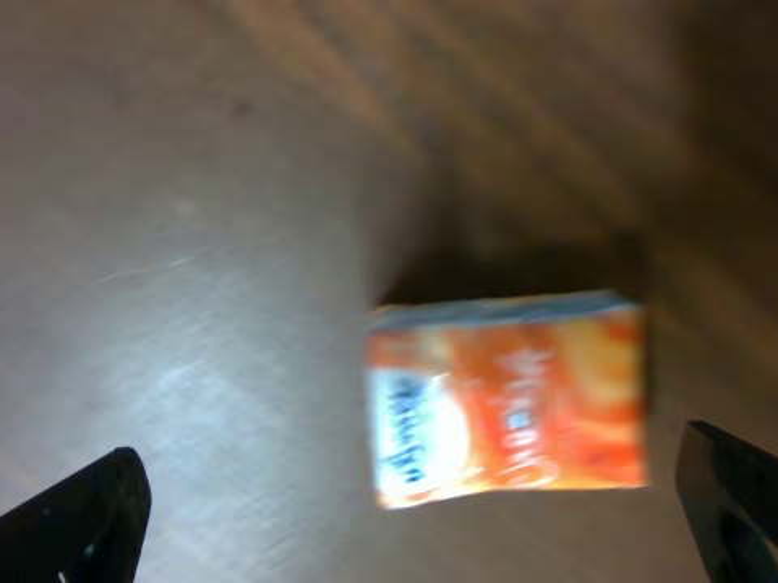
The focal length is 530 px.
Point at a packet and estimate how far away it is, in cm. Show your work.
Position in the image: (504, 395)
Edge pixels: (370, 409), (641, 389)
Size in the image = √((641 - 370)² + (409 - 389)²) = 272 px
Physical size ≈ 7.1 cm
Depth = focal length × physical size / size in the image = 530 × 7.1 / 272 = 13.8 cm
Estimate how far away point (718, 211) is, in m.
0.160
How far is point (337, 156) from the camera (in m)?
0.162
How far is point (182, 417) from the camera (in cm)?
17.4
